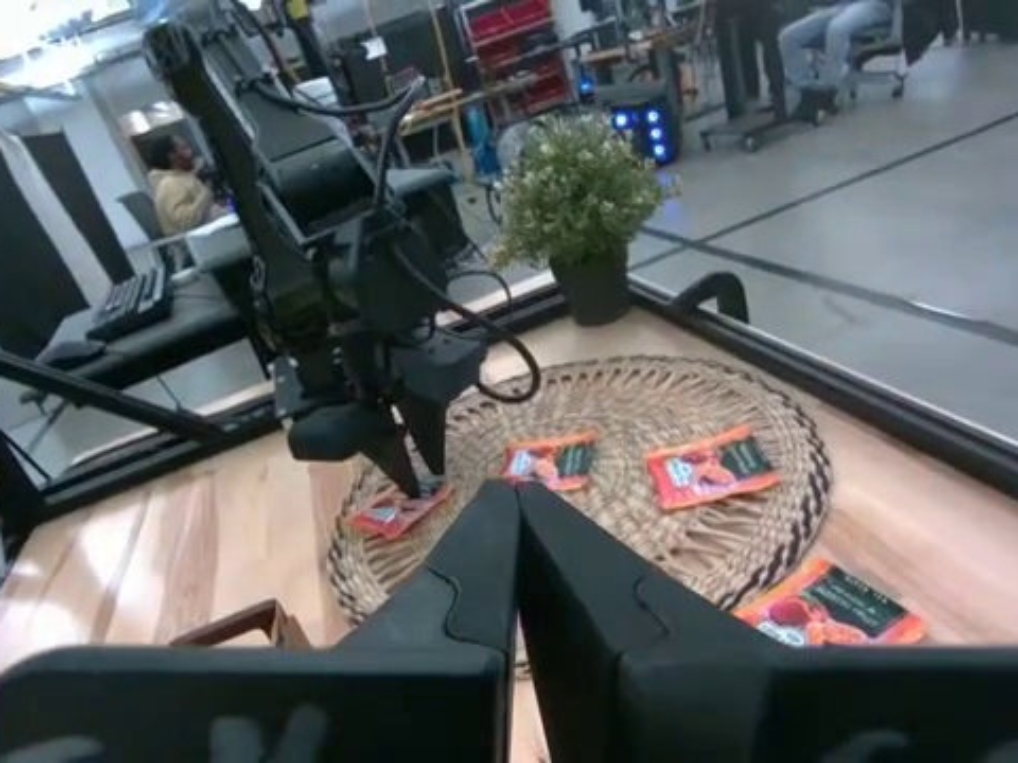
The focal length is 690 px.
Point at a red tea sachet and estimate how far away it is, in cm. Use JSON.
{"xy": [707, 469], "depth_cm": 48.2}
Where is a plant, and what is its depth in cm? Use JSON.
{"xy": [584, 193], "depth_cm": 67.2}
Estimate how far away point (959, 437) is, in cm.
41.9
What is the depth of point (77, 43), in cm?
423.4
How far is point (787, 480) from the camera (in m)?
0.45
